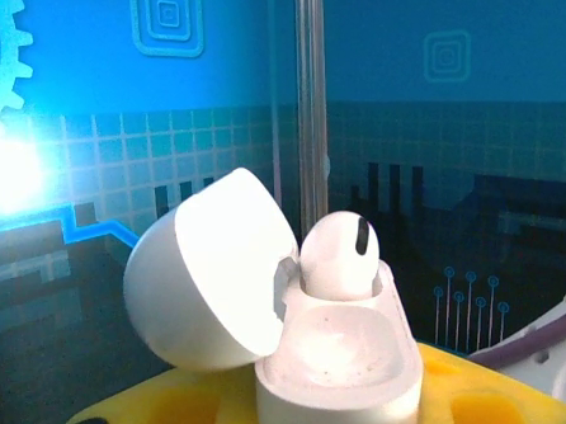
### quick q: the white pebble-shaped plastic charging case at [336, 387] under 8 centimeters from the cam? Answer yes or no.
Yes.

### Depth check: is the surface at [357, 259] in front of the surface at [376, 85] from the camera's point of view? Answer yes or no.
Yes.

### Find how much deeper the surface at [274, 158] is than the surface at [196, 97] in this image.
13.4 centimeters.

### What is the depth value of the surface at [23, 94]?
57.3 centimeters.

